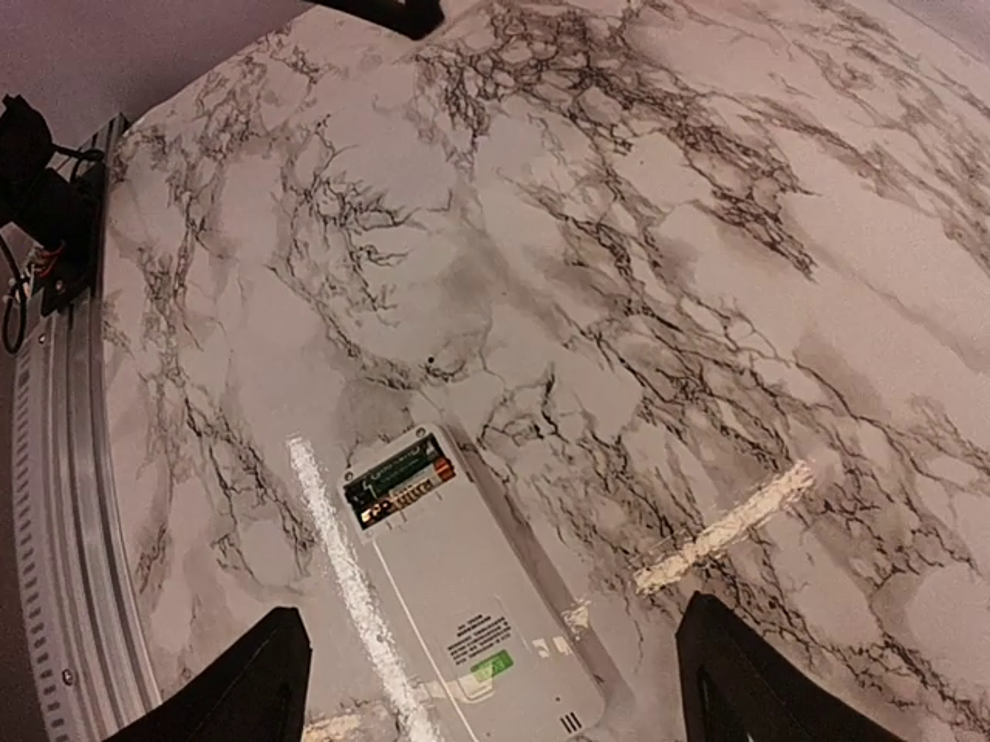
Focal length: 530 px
State the lateral offset of the green label at pixel 497,663 with respect to the gripper tips. In cm, please. Count right as positive.
0.3
Tell me whether the jaws would still fall short of the green label at pixel 497,663 once pushed 2 centimeters along their axis. Yes or no?
yes
